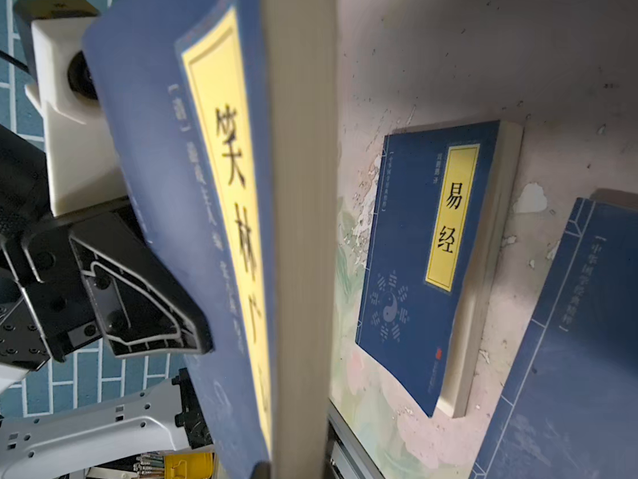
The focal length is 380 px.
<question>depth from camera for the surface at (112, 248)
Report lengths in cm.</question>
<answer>Depth: 15 cm.</answer>
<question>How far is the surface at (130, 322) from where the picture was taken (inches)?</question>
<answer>About 6 in.</answer>
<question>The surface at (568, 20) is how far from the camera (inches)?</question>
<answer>Approximately 9 in.</answer>
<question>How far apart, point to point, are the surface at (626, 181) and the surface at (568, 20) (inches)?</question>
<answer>4 in or so.</answer>
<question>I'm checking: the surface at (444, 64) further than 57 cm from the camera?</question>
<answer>nope</answer>
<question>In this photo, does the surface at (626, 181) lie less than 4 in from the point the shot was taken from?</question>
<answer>nope</answer>
